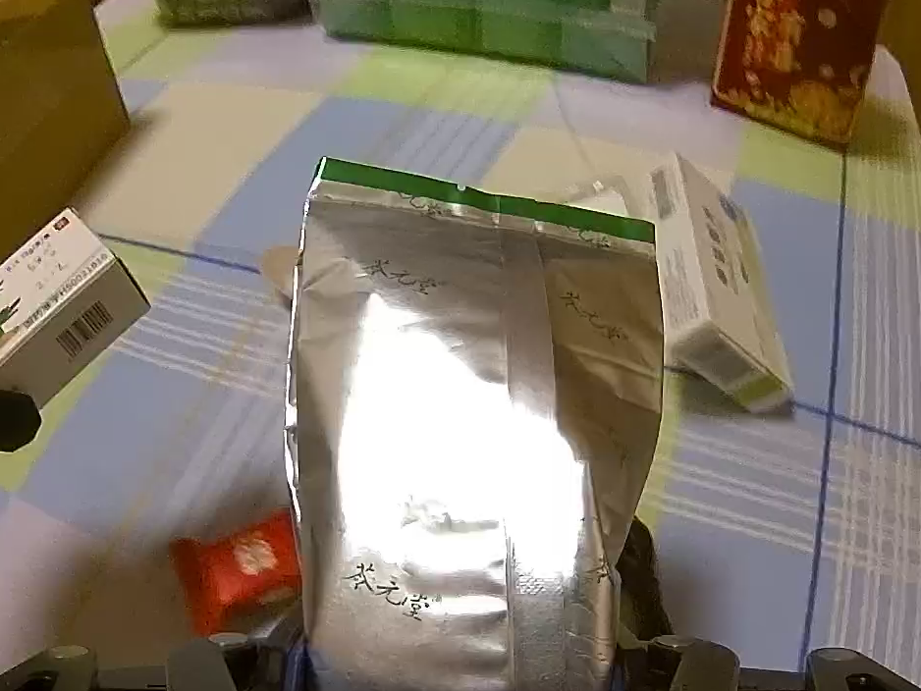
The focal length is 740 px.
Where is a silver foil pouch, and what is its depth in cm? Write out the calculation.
Position in the image: (476, 353)
Opposite edges: (289, 479), (634, 507)
Size in pixels = √((634 − 289)² + (507 − 479)²) = 346 px
Physical size ≈ 5.6 cm
Distance from the camera = focal length × physical size ÷ size in pixels = 740 × 5.6 ÷ 346 = 12.0 cm
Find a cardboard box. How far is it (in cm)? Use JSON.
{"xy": [39, 318], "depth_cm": 18.7}
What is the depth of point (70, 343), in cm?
19.7
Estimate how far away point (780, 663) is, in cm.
26.9
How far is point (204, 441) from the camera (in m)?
0.34
